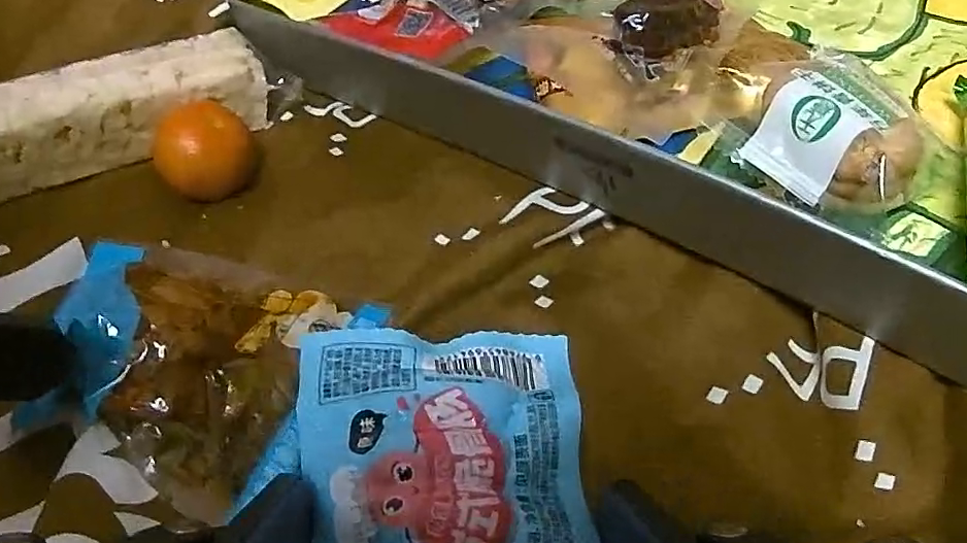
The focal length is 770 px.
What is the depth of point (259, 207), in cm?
23.2
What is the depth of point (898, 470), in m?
0.152
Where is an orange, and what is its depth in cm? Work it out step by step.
Location: (203, 153)
Opposite edges: (169, 186), (238, 117)
Size in the image = √((238 - 169)² + (186 - 117)²) = 98 px
Physical size ≈ 3.1 cm
Distance from the camera = focal length · physical size / size in the image = 770 · 3.1 / 98 = 24.4 cm
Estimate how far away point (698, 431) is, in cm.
17.2
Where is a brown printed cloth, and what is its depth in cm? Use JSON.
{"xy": [747, 409], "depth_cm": 17.3}
